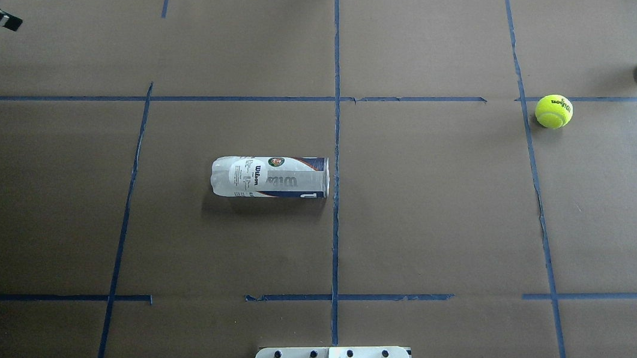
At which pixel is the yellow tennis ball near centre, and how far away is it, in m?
(554, 111), 0.824 m
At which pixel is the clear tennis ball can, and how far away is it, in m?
(232, 176), 0.762 m
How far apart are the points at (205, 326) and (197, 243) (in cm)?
14.7
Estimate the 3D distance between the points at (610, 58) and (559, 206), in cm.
37.9
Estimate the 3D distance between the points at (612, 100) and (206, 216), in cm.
87.6
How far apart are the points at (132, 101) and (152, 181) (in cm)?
19.2
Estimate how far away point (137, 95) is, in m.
0.897
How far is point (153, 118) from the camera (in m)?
0.877
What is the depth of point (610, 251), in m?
0.790
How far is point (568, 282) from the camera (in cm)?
76.7
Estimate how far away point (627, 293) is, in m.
0.763
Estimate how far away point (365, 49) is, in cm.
94.3
